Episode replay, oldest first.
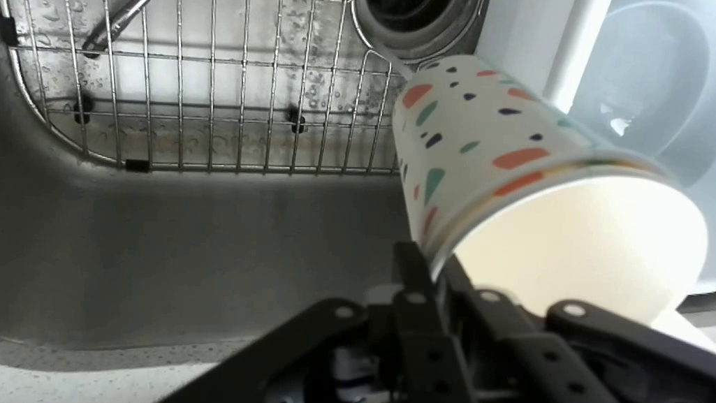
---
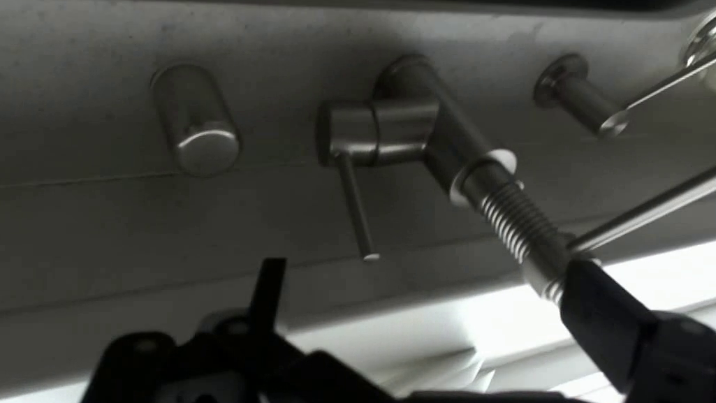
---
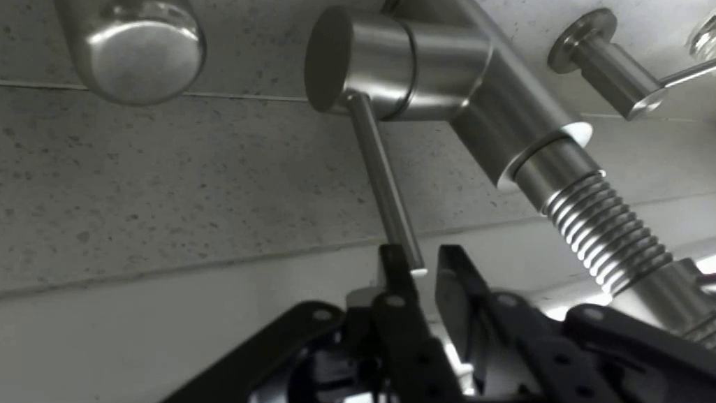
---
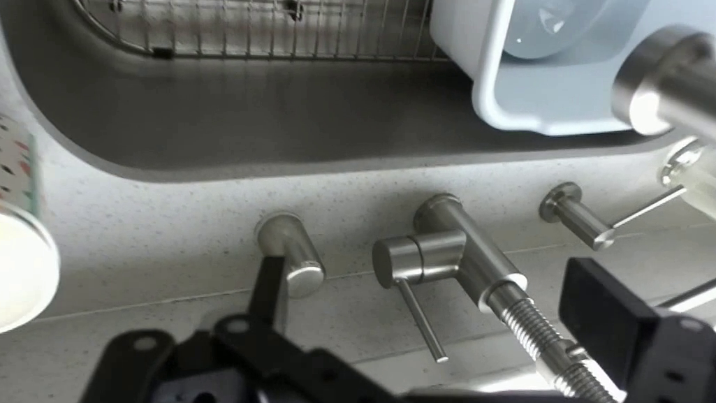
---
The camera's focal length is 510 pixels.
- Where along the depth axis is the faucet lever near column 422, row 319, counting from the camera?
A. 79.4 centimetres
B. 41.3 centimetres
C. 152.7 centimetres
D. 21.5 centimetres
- B
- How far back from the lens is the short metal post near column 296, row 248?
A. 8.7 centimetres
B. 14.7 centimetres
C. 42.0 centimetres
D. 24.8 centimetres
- C
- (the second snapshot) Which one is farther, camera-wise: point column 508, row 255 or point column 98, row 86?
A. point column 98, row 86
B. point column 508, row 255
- B
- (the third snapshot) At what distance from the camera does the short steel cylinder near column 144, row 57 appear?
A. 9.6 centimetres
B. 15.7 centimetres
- B
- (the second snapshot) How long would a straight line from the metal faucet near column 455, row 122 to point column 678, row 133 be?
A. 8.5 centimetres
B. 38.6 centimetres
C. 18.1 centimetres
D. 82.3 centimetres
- B
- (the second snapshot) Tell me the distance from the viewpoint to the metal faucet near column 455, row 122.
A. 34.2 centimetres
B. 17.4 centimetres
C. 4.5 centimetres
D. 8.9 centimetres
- A
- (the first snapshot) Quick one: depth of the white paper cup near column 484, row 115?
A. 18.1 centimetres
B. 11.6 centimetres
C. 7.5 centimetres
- A
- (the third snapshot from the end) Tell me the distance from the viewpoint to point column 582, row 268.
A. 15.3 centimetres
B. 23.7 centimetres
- A
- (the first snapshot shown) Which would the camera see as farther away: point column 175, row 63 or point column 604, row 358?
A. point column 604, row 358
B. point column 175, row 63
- B
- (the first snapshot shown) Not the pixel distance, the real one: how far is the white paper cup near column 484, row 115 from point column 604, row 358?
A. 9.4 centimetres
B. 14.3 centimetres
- A
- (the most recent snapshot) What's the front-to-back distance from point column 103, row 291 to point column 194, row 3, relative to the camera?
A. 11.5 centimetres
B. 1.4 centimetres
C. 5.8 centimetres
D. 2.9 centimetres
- A
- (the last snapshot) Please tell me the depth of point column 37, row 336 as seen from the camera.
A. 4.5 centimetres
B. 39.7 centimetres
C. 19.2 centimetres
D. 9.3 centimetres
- B
